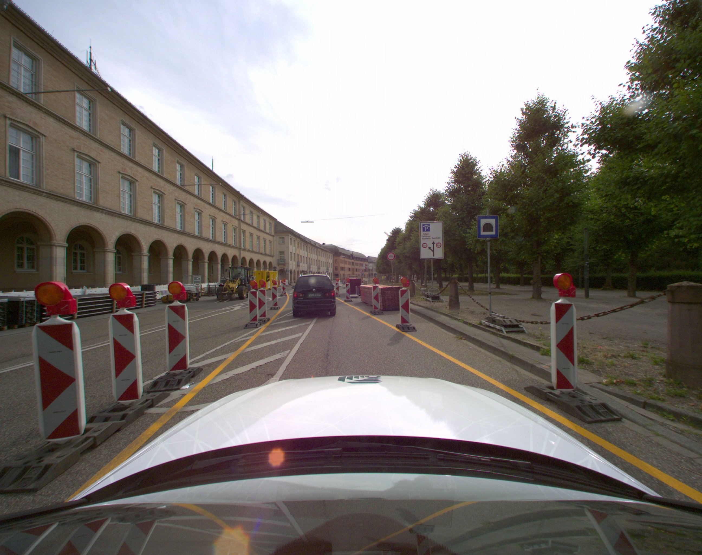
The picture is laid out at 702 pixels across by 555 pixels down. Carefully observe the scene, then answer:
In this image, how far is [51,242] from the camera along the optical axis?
13812mm

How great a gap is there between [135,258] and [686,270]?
165ft

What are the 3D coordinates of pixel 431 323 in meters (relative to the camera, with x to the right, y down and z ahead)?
(2.42, 1.51, 8.38)

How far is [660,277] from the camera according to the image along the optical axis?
24.0 m

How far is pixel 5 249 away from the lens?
558 inches

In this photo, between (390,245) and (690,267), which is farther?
(390,245)

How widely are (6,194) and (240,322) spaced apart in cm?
1281

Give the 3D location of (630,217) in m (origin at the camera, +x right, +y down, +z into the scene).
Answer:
(17.64, -3.71, 16.84)

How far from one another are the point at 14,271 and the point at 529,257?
2831 centimetres

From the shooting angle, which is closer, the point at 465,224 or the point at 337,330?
the point at 337,330

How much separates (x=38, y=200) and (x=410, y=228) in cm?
3135

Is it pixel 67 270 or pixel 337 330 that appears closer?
pixel 337 330

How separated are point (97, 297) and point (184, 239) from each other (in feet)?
48.2

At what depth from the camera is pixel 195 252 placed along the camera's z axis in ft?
106

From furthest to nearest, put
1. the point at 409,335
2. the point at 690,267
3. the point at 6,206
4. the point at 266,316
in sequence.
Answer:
the point at 690,267 → the point at 6,206 → the point at 266,316 → the point at 409,335

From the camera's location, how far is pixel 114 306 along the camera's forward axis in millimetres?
13149

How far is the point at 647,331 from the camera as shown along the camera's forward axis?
243 inches

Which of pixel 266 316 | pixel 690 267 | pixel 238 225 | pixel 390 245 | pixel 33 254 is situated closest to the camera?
pixel 266 316

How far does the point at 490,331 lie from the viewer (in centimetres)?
632

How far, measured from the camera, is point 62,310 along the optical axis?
10691 millimetres

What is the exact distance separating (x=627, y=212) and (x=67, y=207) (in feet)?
102

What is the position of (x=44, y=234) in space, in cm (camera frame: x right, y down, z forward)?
(-1627, -216, 1371)

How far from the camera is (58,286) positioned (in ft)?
45.9
